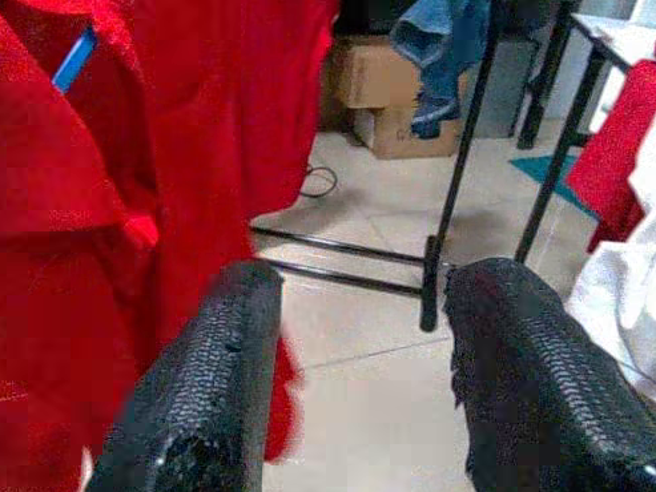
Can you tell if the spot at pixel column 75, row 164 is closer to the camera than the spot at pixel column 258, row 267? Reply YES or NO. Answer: NO
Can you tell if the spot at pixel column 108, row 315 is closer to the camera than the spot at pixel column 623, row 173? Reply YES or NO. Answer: YES
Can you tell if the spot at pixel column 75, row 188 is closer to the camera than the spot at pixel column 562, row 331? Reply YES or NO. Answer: NO
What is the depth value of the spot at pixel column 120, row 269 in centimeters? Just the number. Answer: 28.9
